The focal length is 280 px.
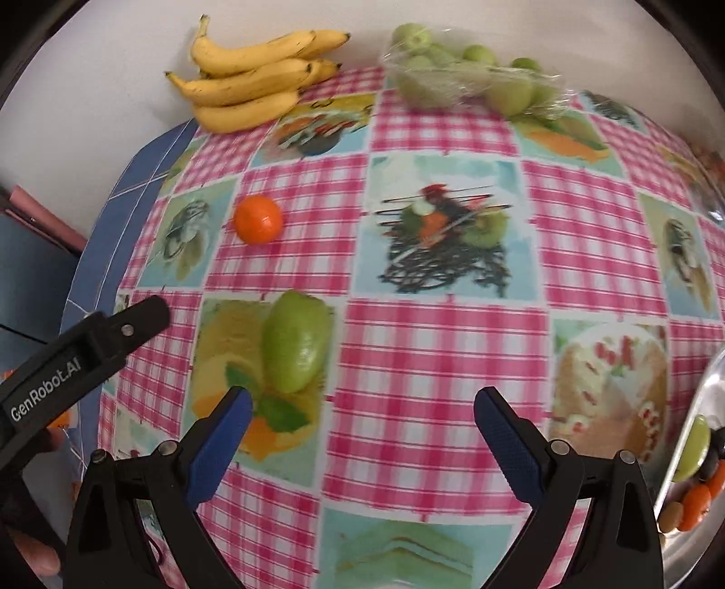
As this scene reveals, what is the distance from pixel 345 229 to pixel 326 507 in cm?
18.1

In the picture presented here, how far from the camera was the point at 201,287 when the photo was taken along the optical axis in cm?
20.3

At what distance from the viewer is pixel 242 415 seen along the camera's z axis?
9.7cm

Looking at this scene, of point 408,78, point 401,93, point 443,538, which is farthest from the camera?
point 401,93

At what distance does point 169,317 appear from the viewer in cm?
11.8

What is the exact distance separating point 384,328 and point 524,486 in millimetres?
114

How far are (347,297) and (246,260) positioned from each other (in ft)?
0.299

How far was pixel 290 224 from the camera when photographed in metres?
0.199

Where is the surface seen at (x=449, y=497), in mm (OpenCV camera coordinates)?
(49, 103, 123)

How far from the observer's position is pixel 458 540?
4.41 inches

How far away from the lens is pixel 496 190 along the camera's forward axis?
168 mm

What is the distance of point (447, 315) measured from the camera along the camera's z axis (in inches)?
6.05

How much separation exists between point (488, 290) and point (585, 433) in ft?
0.360

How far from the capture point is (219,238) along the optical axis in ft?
0.709

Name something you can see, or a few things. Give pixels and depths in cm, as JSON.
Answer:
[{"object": "desk", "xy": [452, 354], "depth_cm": 14.7}, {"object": "smooth oblong green fruit", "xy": [295, 340], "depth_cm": 13.7}]

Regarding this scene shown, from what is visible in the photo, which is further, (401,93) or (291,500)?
(401,93)

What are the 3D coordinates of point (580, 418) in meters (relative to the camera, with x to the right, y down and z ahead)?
(0.128, 0.063, 0.116)

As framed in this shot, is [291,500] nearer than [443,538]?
No
